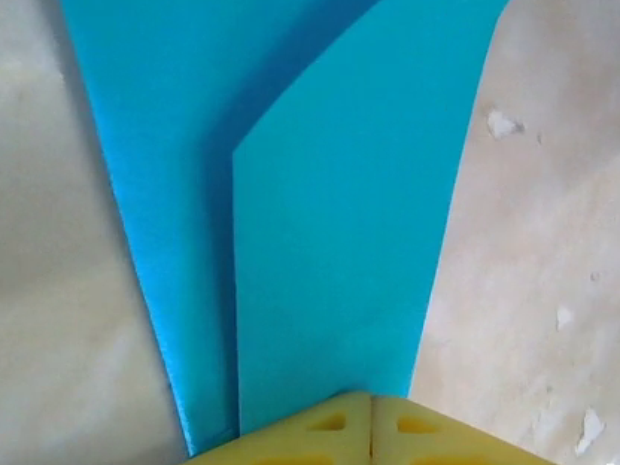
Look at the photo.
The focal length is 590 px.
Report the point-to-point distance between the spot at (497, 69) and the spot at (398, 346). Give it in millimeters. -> roughly 53 millimetres
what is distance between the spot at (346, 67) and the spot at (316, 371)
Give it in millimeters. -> roughly 43 millimetres
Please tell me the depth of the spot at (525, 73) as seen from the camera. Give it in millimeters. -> roughly 109 millimetres
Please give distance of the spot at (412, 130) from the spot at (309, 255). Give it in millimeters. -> roughly 25 millimetres
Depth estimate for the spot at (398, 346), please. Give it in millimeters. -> roughly 97 millimetres
